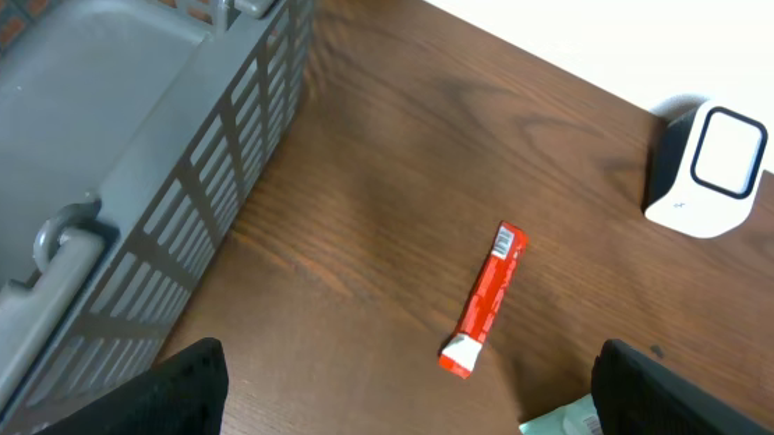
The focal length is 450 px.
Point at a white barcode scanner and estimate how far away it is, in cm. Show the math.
Position in the image: (711, 148)
Endpoints: (687, 234), (724, 106)
Span in pixels = √((724 − 687)² + (234 − 106)²) = 133 px
True span ≈ 14.0 cm
Depth = focal length × true span ÷ span in pixels = 450 × 14.0 ÷ 133 = 47.4 cm
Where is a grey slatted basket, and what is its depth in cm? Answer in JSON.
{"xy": [200, 21], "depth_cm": 42.2}
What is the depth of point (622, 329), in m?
0.454
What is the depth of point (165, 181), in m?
0.143
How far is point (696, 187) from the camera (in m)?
0.451
